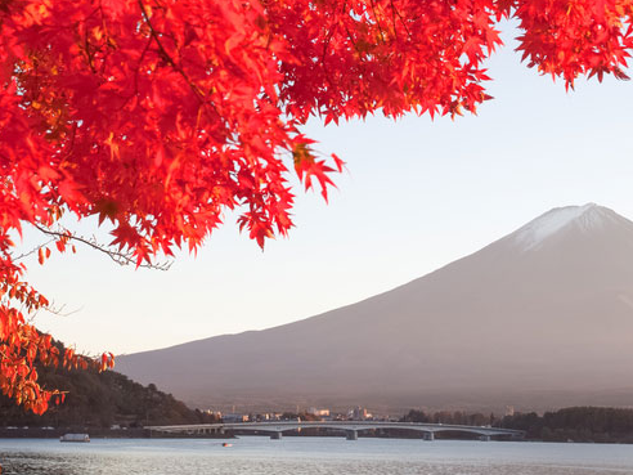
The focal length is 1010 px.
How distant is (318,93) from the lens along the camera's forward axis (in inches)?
264

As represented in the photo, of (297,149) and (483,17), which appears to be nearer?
(297,149)

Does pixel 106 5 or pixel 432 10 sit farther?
pixel 432 10

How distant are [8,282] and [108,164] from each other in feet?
25.5

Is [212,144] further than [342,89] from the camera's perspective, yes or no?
No

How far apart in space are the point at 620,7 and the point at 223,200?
317cm

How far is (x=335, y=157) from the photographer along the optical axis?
3630 millimetres

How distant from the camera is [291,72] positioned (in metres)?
6.76

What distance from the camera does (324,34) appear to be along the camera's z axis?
6476 millimetres

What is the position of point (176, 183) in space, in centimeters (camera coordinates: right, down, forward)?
(-61, -24, 450)

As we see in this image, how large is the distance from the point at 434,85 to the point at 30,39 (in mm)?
3798

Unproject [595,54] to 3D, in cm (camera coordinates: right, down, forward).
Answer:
(181, -119, 651)

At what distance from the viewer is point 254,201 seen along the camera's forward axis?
4803mm

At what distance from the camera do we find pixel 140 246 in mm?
5708

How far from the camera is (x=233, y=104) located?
133 inches

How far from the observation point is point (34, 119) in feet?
13.5

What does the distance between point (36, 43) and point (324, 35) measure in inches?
133

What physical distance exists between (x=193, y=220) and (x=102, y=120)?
5.13 ft

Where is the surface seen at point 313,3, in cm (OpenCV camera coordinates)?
(-2, -141, 609)

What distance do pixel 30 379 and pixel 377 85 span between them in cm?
751

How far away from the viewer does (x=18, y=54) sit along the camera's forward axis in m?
3.29
